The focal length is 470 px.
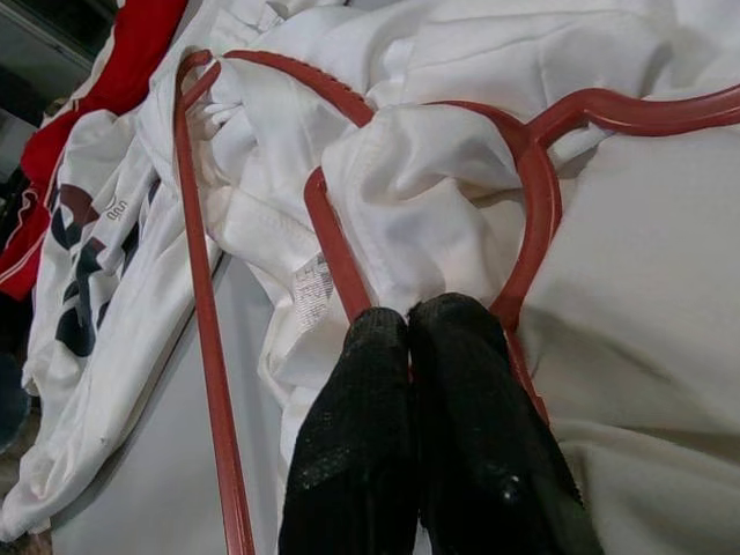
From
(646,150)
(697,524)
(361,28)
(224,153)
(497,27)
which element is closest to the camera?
(697,524)

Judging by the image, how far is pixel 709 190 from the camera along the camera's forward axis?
0.09m

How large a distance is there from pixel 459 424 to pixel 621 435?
3.5 centimetres

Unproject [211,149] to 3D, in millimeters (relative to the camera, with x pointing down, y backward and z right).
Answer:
(-55, -210, -71)

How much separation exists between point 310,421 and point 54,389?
349 mm

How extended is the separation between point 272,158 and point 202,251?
0.05 meters

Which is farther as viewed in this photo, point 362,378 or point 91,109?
point 91,109

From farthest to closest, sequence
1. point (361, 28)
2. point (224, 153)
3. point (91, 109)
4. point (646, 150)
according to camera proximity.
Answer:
1. point (91, 109)
2. point (224, 153)
3. point (361, 28)
4. point (646, 150)

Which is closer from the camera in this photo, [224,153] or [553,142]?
[553,142]

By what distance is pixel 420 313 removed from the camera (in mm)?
89

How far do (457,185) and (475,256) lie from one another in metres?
0.02

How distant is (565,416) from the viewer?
88mm

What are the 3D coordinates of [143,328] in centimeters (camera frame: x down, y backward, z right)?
(3.0, -25.1, -12.1)

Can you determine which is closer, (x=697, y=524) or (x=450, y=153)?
(x=697, y=524)

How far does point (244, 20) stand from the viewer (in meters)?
0.28

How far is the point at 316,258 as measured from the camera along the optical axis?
14.6cm

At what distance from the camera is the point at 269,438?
17.2cm

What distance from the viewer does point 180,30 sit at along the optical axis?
0.63 m

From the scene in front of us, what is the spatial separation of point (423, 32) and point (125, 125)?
456 millimetres

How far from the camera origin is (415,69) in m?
0.13

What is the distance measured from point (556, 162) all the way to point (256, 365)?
14.3cm

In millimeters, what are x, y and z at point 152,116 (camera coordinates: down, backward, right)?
(-80, -240, -111)

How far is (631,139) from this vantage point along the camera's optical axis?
10.0cm
